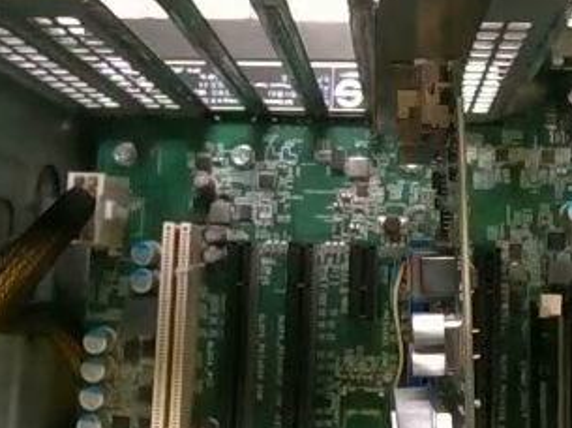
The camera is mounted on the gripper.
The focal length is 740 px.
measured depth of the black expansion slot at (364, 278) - 0.249 m
